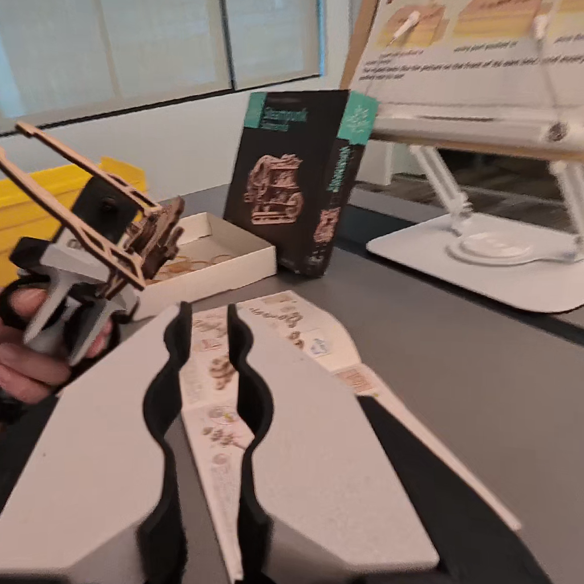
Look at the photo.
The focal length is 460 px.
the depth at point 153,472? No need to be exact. 7 centimetres
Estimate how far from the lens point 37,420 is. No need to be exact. 8 centimetres
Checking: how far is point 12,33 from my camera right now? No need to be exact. 244 centimetres
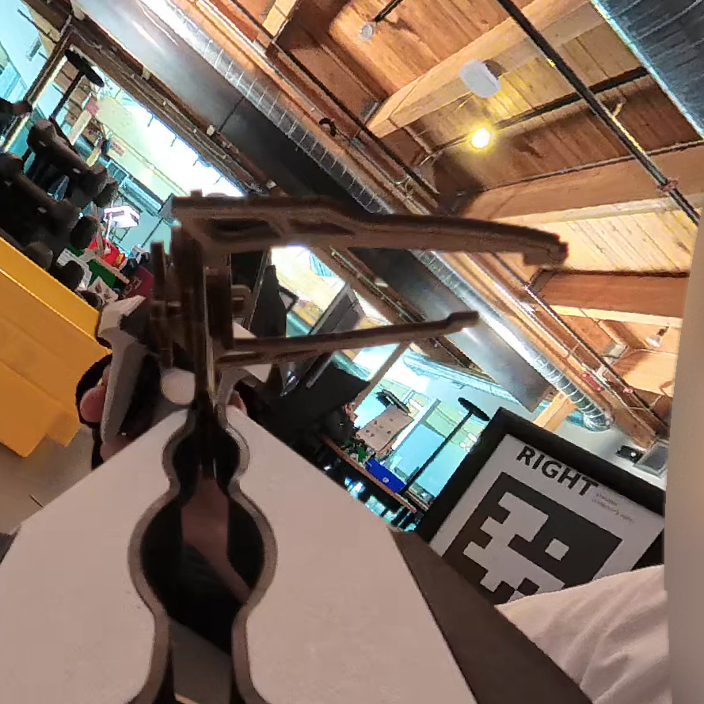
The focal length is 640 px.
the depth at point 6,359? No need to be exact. 40 centimetres
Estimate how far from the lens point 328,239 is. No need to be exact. 13 centimetres
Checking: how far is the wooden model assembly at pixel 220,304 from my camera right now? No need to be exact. 14 centimetres
